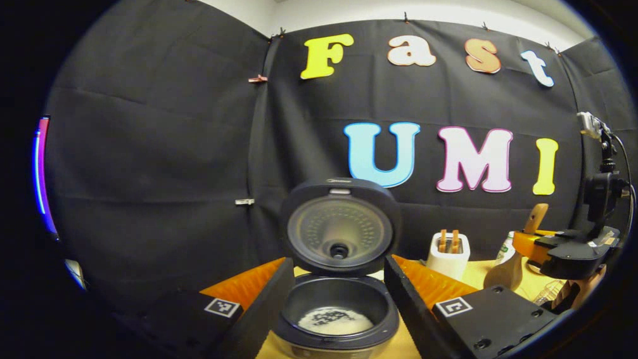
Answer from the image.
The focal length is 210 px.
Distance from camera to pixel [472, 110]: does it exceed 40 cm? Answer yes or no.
Yes.

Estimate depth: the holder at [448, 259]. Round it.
46 cm.

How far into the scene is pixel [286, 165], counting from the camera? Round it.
103 cm.

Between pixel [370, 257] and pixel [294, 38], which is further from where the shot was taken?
Pixel [294, 38].

